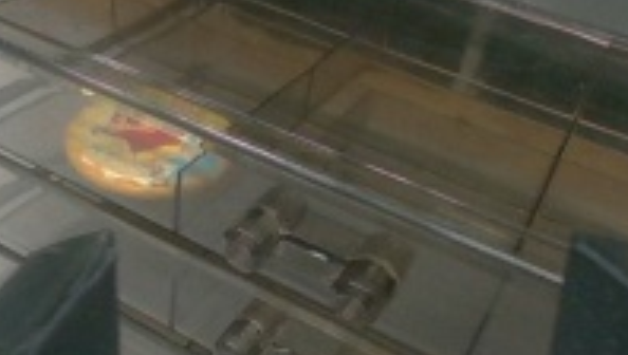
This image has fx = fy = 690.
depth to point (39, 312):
70 millimeters
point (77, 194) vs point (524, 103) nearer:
point (77, 194)
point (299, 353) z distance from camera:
158 millimeters
